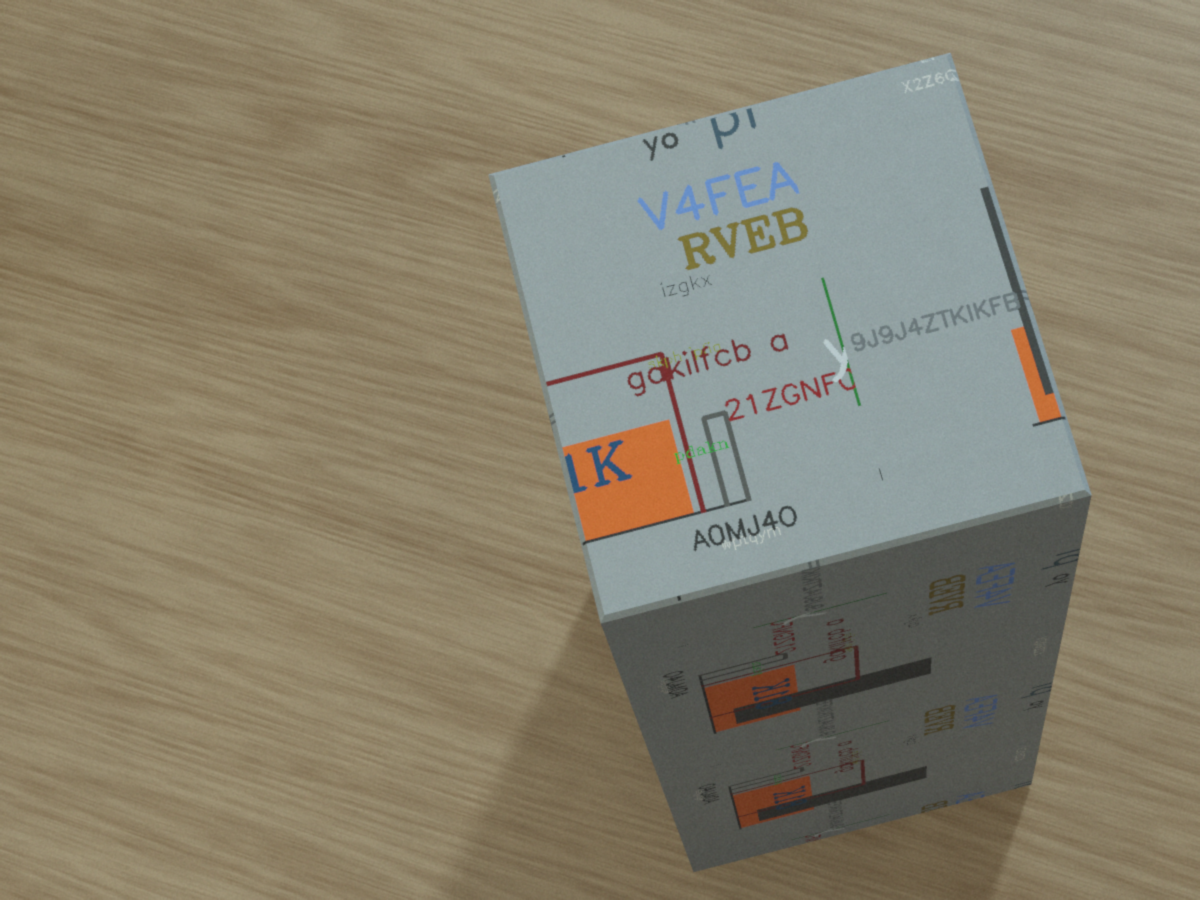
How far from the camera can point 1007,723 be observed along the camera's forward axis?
0.502m

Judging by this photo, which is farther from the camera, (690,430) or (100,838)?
(100,838)

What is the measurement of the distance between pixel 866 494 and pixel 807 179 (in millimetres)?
48

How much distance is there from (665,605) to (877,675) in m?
0.074

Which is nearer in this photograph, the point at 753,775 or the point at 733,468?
the point at 733,468

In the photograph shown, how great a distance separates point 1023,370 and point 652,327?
5.2cm

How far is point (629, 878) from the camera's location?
1.841 ft

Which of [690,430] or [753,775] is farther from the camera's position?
[753,775]

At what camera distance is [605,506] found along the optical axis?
0.390m

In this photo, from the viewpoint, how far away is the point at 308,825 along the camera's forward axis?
0.571 m

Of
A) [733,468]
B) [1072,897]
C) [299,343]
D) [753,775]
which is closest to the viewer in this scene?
[733,468]

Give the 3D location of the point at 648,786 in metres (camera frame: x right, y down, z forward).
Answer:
(0.010, 0.067, 0.567)

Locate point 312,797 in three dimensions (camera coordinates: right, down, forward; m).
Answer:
(-0.058, 0.070, 0.573)

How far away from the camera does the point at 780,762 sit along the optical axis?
1.603 feet

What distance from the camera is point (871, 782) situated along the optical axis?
1.710 feet

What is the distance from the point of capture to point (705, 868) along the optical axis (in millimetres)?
559

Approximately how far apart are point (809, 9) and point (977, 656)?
21.2 centimetres

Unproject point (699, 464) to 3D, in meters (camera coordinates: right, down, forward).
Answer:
(0.014, 0.002, 0.390)

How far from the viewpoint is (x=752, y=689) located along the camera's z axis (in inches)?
17.23

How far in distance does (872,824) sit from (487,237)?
15.2 centimetres

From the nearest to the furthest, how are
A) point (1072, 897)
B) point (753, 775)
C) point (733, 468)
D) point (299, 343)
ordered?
point (733, 468) < point (753, 775) < point (1072, 897) < point (299, 343)

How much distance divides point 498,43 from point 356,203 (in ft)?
0.158

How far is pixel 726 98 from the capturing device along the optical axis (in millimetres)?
614
